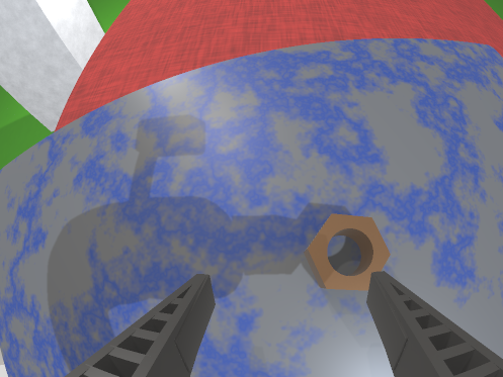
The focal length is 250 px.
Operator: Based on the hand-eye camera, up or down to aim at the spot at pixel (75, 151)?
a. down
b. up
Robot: b.
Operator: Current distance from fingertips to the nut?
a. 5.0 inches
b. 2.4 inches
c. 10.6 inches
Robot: b.
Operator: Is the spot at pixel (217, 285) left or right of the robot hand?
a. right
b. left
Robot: b.
